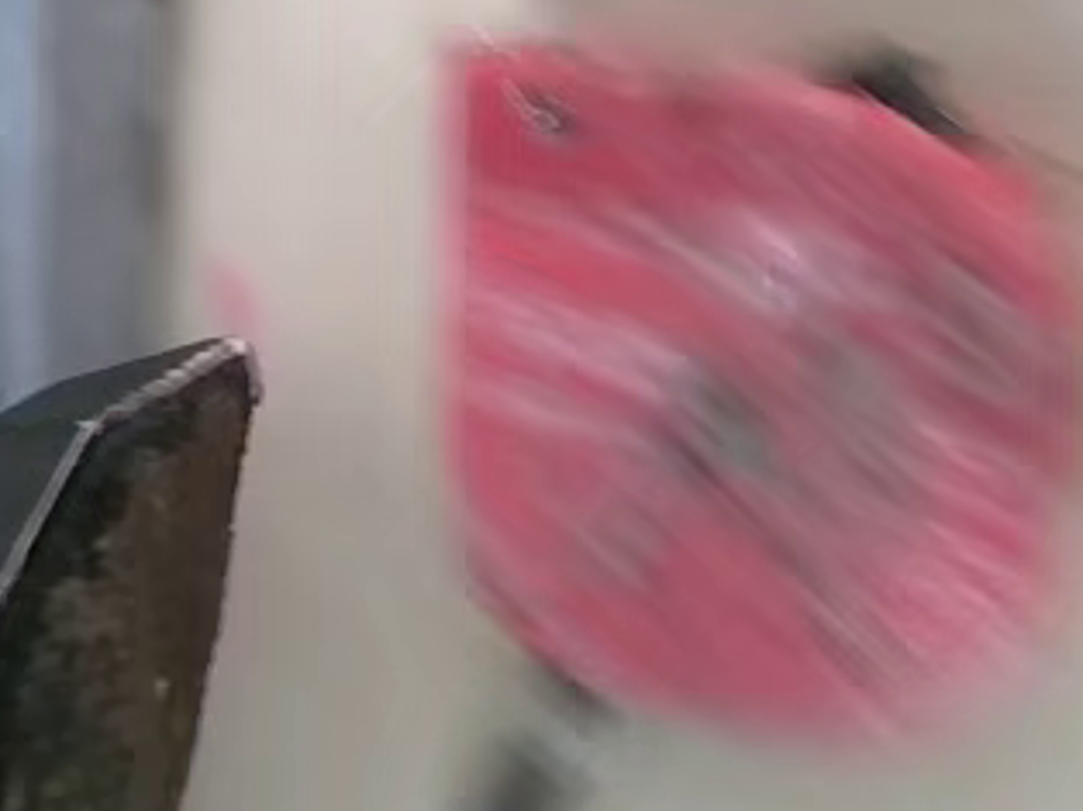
Measured across, the red tape measure comes to 2.0 inches.
Seen from the camera, the red tape measure lies at a depth of 4.1 inches.
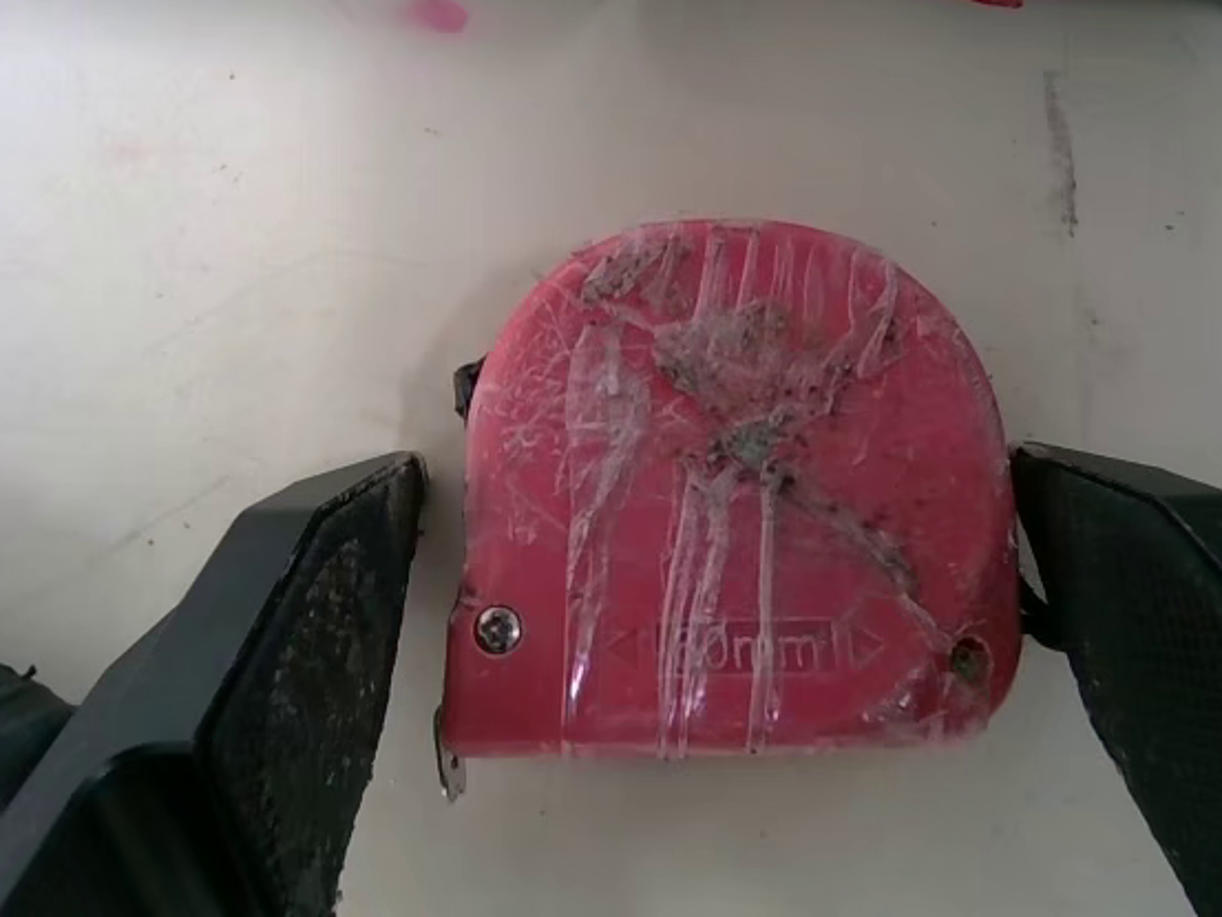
Measured across, the tape measure comes to 2.1 inches.
Seen from the camera, the tape measure lies at a depth of 3.3 inches.
